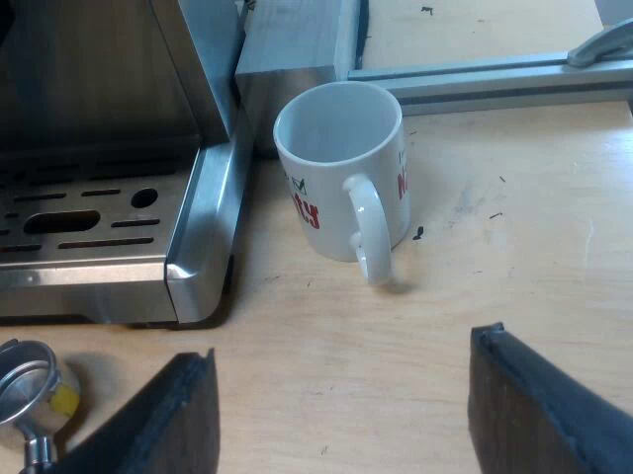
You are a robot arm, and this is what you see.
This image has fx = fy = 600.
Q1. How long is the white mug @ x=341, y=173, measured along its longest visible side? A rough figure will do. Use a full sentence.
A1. Taking its longest dimension, the white mug @ x=341, y=173 measures about 12 centimetres.

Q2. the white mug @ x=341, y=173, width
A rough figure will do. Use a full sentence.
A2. The real width of the white mug @ x=341, y=173 is roughly 8 centimetres.

